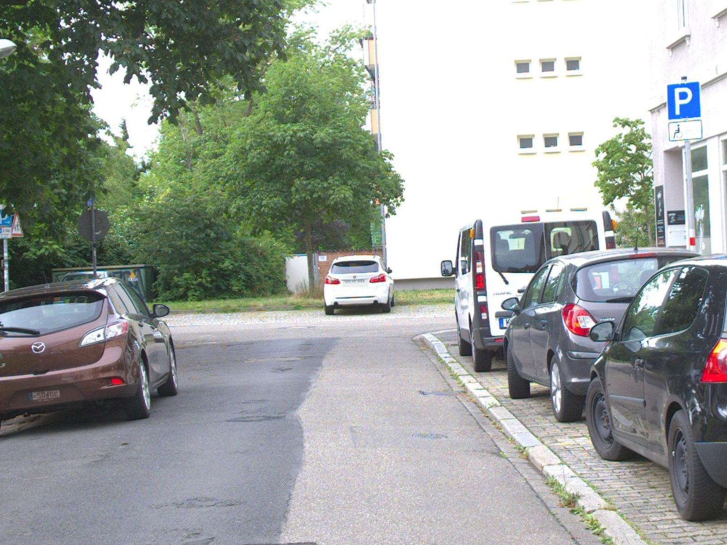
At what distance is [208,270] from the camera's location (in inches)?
2192

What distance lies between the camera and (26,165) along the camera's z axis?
1047 inches

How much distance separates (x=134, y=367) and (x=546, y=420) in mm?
3986

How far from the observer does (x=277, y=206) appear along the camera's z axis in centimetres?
4696

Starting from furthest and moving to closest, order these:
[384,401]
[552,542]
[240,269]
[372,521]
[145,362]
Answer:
[240,269]
[384,401]
[145,362]
[372,521]
[552,542]

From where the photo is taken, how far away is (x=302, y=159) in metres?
46.4

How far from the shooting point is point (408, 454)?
12067mm

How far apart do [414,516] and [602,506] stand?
114 cm

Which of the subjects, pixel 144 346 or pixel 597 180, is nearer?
pixel 144 346

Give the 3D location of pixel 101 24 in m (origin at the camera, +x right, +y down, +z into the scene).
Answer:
(-4.07, -3.81, 24.33)

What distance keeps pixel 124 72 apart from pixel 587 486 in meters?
14.7

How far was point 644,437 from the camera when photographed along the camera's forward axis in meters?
11.9

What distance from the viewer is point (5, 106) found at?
24667 millimetres

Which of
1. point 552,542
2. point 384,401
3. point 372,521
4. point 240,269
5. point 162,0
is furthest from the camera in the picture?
point 240,269

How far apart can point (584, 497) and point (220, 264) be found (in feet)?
149

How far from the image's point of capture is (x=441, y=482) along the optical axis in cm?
1058

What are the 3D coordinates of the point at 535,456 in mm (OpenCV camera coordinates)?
(1307, 1391, 11927)

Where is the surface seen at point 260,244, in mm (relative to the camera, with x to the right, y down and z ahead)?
(-3695, -984, 56193)

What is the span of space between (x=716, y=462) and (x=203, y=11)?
17.9 metres

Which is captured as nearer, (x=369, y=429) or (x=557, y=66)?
(x=369, y=429)

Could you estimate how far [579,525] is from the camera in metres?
8.93

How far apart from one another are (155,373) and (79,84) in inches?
506

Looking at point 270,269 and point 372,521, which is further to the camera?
point 270,269
